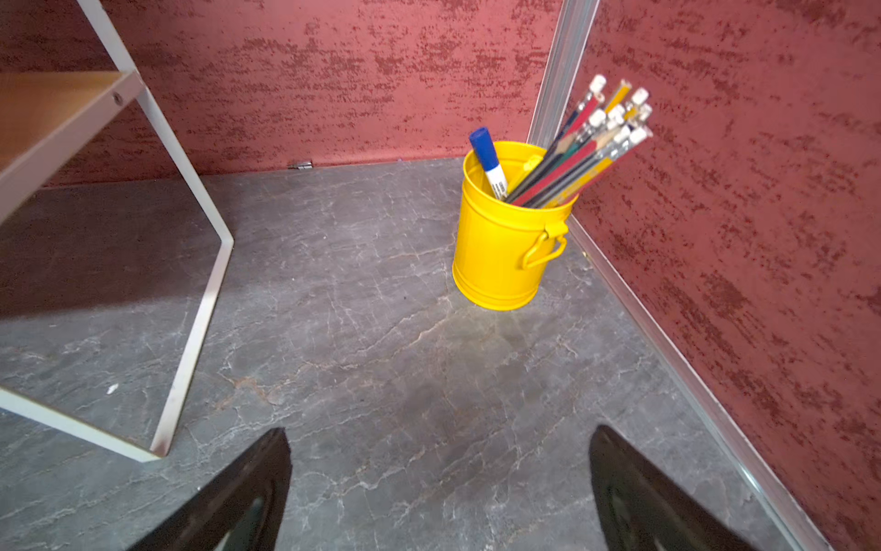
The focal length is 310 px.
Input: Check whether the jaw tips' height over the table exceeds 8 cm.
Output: yes
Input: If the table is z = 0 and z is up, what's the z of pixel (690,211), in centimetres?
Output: 6.8 cm
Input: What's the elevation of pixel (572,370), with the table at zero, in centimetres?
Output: 0.0 cm
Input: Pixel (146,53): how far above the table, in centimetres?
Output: 12.7 cm
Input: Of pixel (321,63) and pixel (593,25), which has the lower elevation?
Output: pixel (321,63)
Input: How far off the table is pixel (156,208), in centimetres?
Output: 0.0 cm
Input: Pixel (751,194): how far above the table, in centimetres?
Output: 10.9 cm
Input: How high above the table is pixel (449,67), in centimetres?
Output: 10.7 cm
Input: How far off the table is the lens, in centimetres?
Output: 24.6 cm
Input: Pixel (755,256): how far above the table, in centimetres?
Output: 7.5 cm
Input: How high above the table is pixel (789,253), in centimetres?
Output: 9.2 cm
